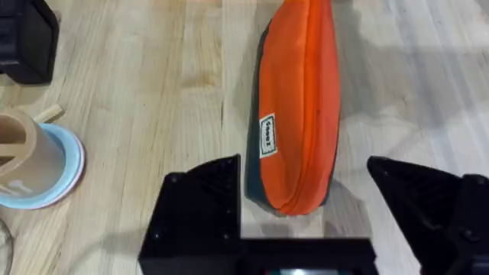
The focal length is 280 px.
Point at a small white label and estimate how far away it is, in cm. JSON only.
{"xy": [269, 149], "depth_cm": 23.4}
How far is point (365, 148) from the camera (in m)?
0.296
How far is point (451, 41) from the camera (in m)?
0.364
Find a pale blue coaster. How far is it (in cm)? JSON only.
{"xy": [65, 140], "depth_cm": 26.2}
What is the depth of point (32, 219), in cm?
24.7
